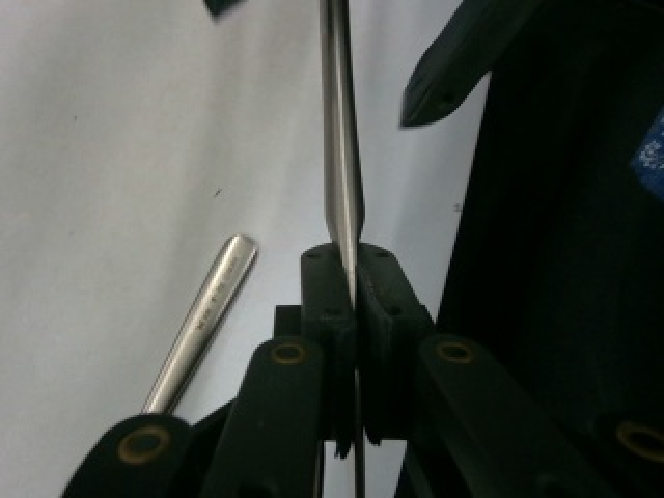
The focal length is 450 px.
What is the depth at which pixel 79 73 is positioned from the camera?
0.548 ft

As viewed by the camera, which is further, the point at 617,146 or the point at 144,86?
the point at 617,146

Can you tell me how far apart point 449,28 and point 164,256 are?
12.2cm

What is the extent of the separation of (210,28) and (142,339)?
124mm

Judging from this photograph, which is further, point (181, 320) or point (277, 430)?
point (181, 320)

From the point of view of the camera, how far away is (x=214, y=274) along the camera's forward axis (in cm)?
16.8

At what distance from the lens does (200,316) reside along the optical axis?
0.165m

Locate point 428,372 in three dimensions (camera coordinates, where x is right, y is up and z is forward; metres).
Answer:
(0.014, -0.018, 0.066)

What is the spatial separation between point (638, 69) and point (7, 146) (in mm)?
286

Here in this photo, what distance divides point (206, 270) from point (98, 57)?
93mm

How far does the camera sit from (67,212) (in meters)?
0.162

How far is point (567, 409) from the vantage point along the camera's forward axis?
20.2 cm

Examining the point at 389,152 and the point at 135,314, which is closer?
the point at 135,314

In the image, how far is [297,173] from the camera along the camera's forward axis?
0.177 meters

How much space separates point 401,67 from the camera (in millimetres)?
188

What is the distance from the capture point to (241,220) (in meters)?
0.172

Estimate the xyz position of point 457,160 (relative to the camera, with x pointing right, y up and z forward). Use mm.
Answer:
(51, 36, 187)

